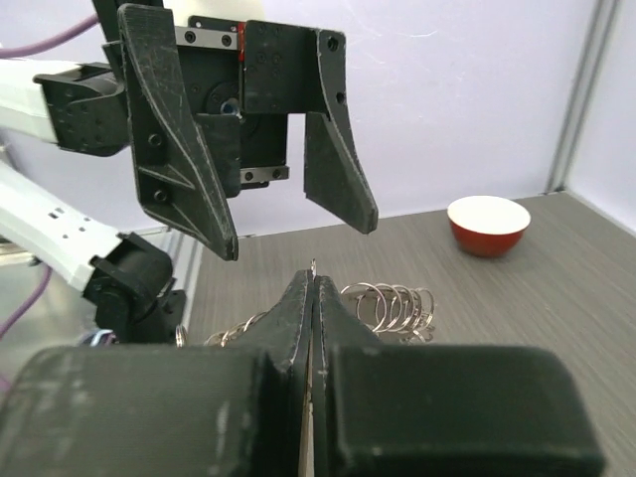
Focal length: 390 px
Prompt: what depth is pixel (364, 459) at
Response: Depth: 2.9 cm.

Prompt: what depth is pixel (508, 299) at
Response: Depth: 52.4 cm.

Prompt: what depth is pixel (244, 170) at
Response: Depth: 25.0 cm.

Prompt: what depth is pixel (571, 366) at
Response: Depth: 42.9 cm.

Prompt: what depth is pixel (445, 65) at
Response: Depth: 65.6 cm.

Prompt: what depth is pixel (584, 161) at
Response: Depth: 73.7 cm.

